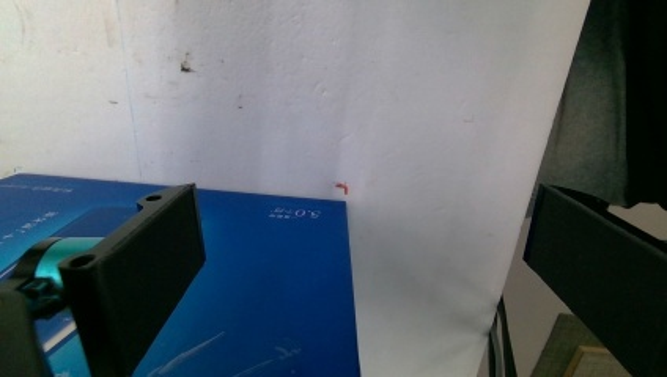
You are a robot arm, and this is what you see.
(1) What's the distance from my viewpoint to the surface at <321, 283>? I need it in millimetres.
Solution: Roughly 165mm
(2) How far does the camera sit from the surface at <46, 95>? I need it in millimetres.
Solution: Roughly 232mm
(3) The surface at <493, 151> or the surface at <22, 219>, farther from camera?
Solution: The surface at <493, 151>
